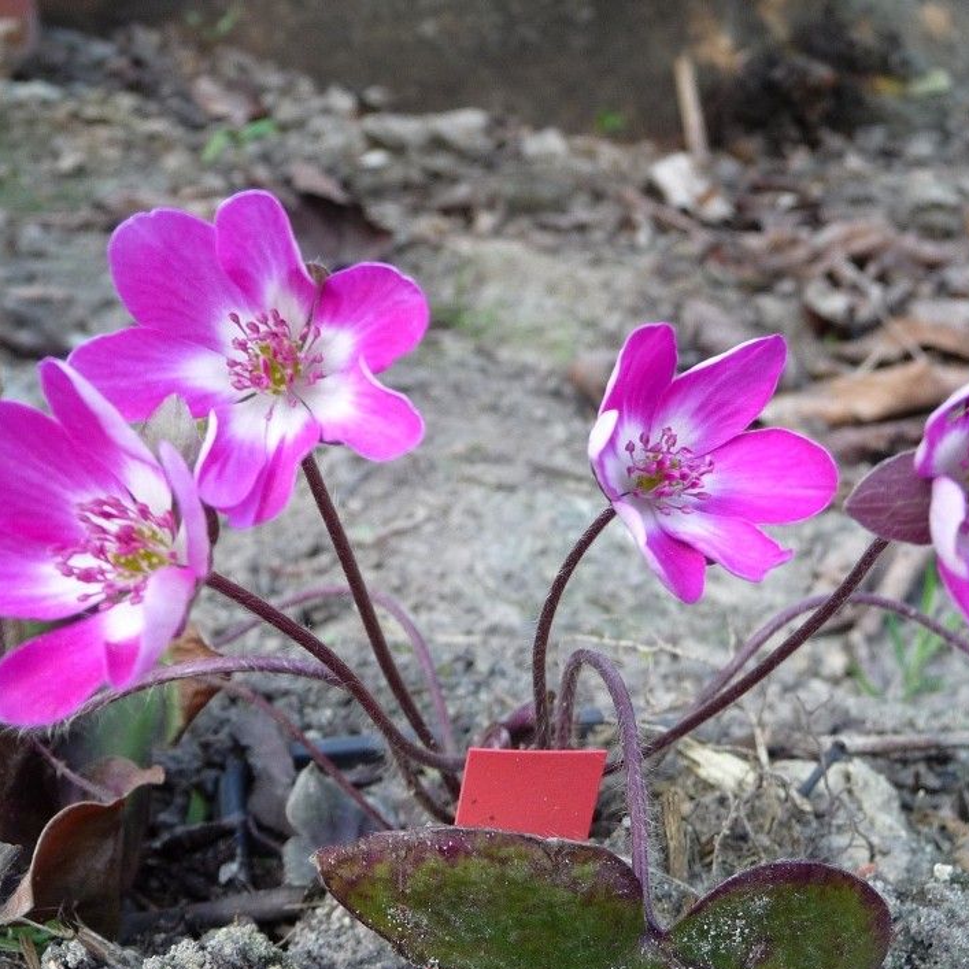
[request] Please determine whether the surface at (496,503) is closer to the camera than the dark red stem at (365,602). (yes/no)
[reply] no
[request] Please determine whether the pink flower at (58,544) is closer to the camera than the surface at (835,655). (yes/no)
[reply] yes
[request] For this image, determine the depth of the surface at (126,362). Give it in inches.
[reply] 6.7 in
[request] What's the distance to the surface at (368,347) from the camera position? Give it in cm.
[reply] 17.2 cm
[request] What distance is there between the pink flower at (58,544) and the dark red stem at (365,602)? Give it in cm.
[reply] 3.0 cm
